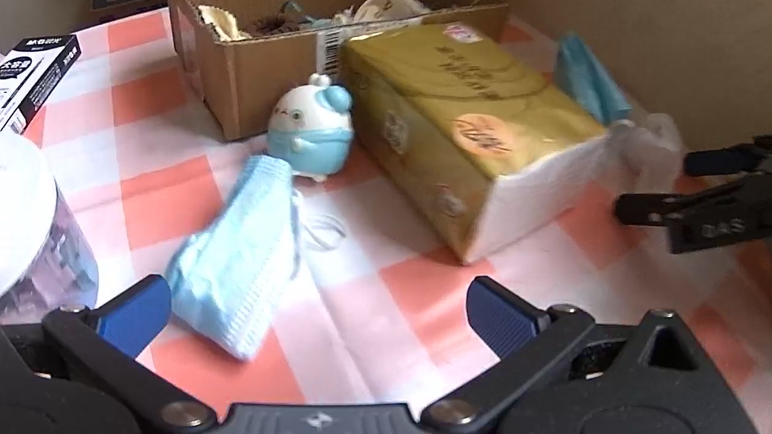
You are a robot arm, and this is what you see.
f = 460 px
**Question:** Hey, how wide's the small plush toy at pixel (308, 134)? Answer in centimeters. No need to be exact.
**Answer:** I'd put it at 4 cm.

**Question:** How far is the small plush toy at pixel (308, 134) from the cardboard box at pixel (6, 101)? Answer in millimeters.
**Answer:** Close to 240 mm.

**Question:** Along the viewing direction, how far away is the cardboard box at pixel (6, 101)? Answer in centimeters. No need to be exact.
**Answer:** Maybe 28 cm.

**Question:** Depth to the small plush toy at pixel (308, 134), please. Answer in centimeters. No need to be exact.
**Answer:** It's 23 cm away.

